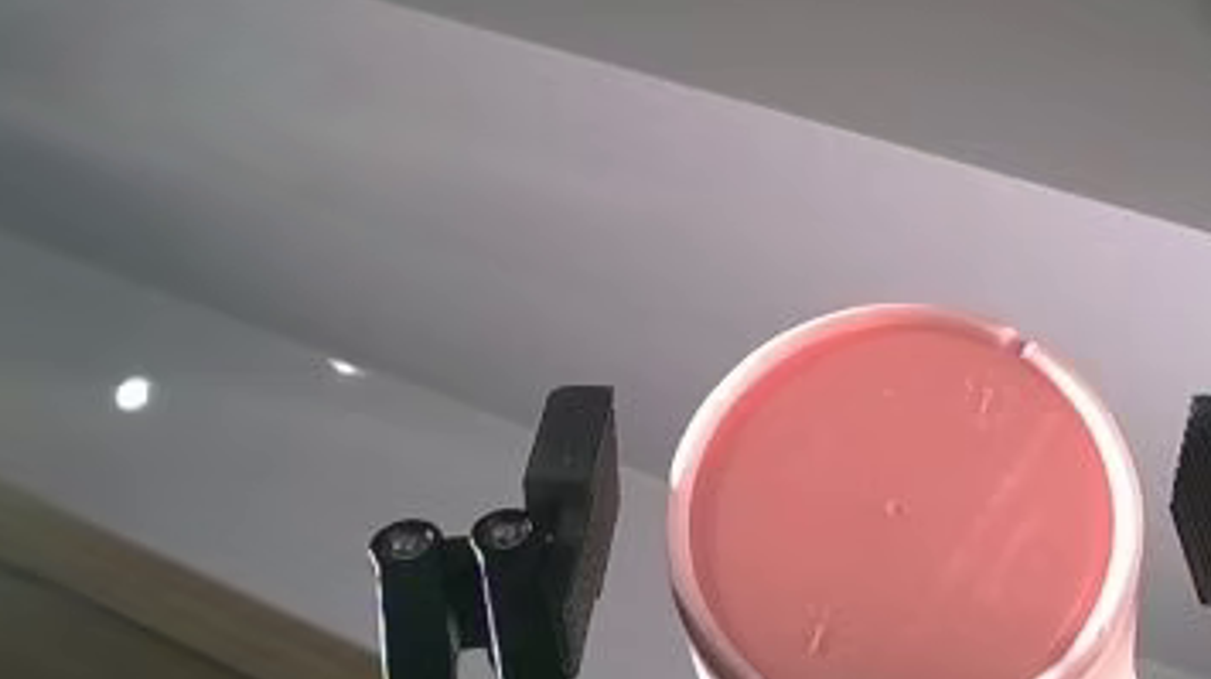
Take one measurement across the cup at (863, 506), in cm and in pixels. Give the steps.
Physical size: about 5.3 cm
Edges: (670, 505), (1144, 509)
Apparent size = sqrt((1144 - 670)^2 + (509 - 505)^2) = 474 px
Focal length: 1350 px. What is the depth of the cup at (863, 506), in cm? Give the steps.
Depth = focal length * physical size / apparent size = 1350 * 5.3 / 474 = 15.1 cm
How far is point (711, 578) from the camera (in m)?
0.14
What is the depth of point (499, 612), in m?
0.13
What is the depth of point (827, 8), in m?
0.82
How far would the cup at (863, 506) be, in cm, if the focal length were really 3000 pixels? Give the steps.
Depth = focal length * physical size / apparent size = 3000 * 5.3 / 474 = 33.5 cm
